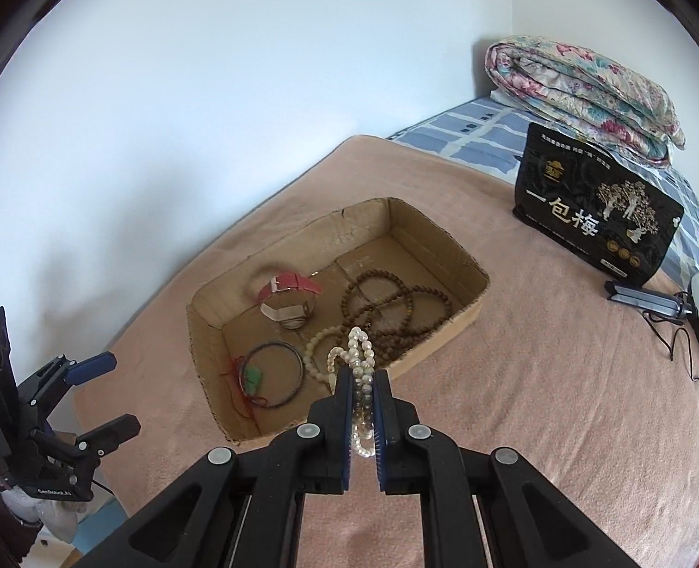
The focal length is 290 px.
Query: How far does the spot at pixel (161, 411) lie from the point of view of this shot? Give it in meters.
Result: 0.257 meters
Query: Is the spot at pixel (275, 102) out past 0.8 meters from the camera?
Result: no
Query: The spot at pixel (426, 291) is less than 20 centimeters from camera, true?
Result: no
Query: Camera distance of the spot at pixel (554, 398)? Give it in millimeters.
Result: 205 millimeters
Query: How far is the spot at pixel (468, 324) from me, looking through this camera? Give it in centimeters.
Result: 26.5 centimeters
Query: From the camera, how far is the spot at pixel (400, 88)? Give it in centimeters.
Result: 55.7 centimeters
